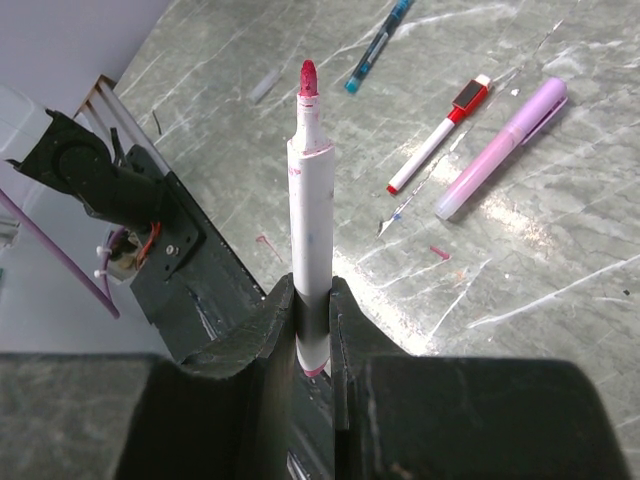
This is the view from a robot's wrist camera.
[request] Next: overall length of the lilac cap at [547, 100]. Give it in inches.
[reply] Approximately 1.5 inches.
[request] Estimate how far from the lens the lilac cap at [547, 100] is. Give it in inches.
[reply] Approximately 10.0 inches.
